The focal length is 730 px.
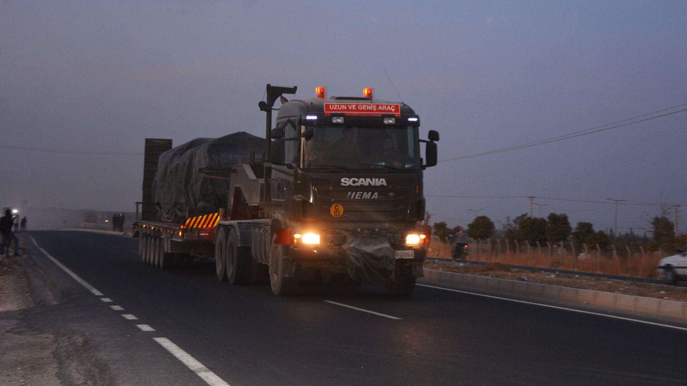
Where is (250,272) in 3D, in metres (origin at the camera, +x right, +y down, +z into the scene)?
(-2.10, 1.79, 16.44)

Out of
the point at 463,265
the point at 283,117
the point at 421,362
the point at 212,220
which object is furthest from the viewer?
the point at 463,265

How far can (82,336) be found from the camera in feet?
29.3

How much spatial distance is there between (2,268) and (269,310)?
15208mm

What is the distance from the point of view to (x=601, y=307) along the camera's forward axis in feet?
45.7

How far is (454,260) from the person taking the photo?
101 ft

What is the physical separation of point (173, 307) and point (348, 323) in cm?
334

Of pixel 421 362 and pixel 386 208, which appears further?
pixel 386 208

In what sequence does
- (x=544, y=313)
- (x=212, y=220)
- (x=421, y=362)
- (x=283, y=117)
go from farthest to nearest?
(x=212, y=220) → (x=283, y=117) → (x=544, y=313) → (x=421, y=362)

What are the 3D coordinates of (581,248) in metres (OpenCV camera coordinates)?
(13.14, 3.10, 40.25)

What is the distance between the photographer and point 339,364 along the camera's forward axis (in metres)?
7.30

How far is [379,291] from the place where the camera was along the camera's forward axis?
15.7 meters

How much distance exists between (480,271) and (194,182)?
30.2 feet

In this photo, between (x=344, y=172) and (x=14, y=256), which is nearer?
(x=344, y=172)

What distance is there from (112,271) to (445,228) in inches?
1599

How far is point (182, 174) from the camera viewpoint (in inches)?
845

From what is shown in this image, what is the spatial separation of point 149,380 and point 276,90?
10727 mm

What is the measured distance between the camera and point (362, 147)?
43.4 feet

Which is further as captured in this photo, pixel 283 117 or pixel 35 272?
pixel 35 272

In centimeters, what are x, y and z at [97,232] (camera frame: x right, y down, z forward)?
(-2490, 401, 7381)

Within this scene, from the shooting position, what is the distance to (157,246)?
2311 centimetres

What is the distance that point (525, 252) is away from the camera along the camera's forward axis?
117 feet

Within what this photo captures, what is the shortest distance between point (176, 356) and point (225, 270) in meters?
9.86
